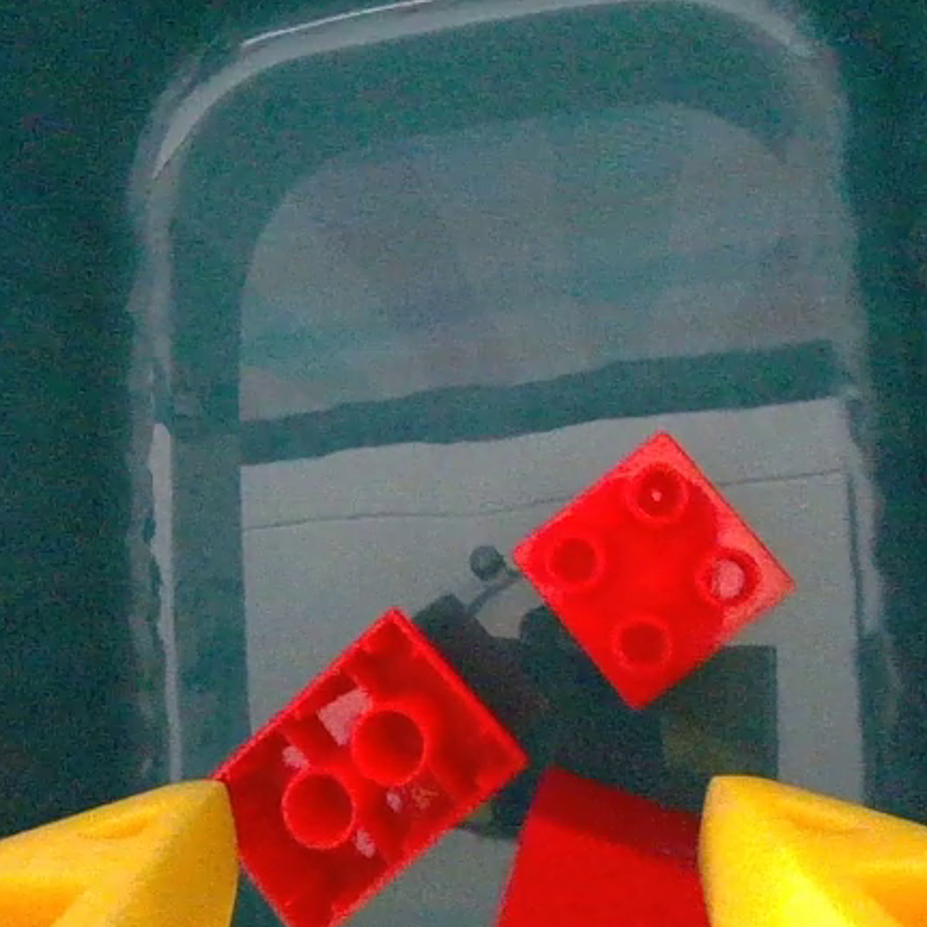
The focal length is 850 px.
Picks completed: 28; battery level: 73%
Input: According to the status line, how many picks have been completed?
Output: 28 picks
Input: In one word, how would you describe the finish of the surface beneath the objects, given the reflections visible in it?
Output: Glossy
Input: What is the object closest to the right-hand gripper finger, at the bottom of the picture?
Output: A red block
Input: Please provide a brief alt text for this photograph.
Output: Toy bricks between yellow gripper fingers
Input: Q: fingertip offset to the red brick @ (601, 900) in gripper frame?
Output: Right by 19 millimeters, then down by 29 millimeters, then forward by 13 millimeters.
